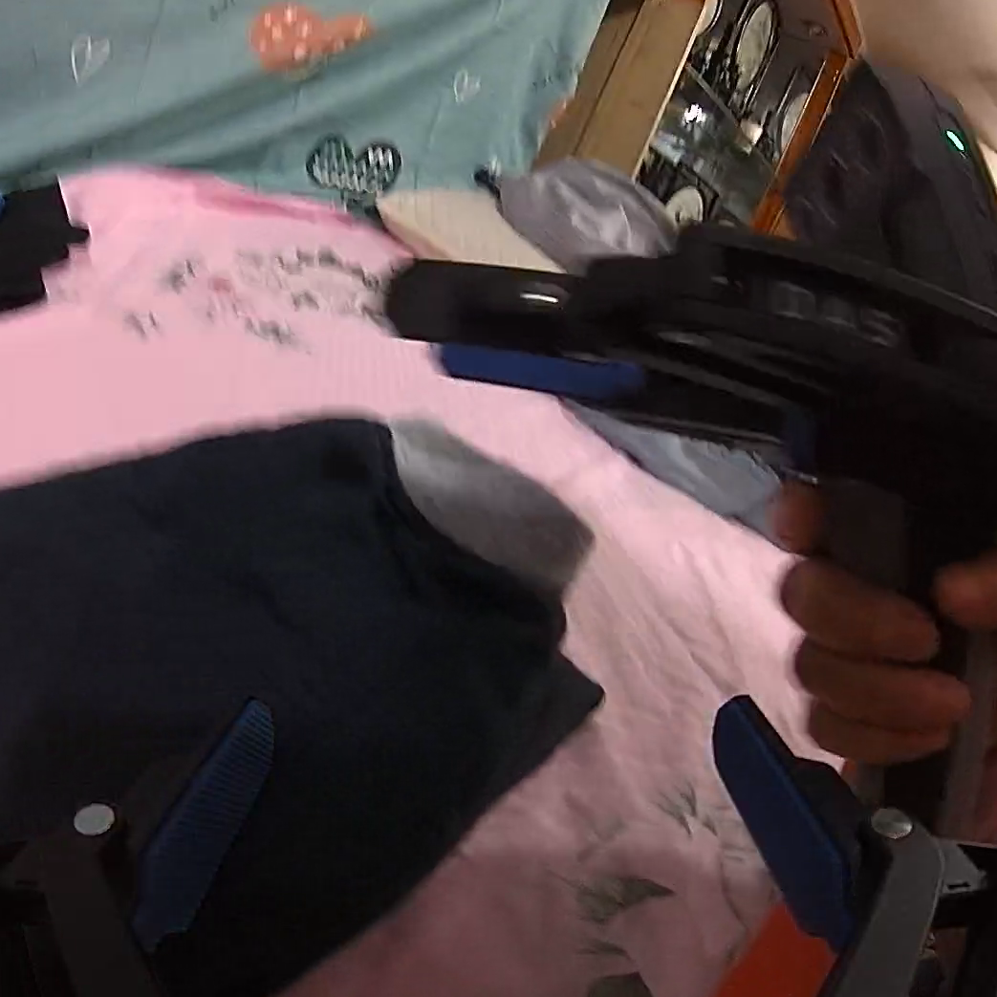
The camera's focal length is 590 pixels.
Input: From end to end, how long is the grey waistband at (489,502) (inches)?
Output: The longest side of the grey waistband at (489,502) is approximately 2.9 inches.
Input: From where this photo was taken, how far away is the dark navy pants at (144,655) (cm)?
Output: In camera coordinates, the dark navy pants at (144,655) has a depth of 12.4 centimetres.
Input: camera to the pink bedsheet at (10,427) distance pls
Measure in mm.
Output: The pink bedsheet at (10,427) sits 224 millimetres from the camera.
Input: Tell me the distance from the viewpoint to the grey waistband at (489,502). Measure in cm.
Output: The camera sees the grey waistband at (489,502) at a depth of 19.2 centimetres.
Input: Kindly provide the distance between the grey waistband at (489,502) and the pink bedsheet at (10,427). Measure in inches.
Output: The actual distance between the grey waistband at (489,502) and the pink bedsheet at (10,427) is close to 9.9 inches.
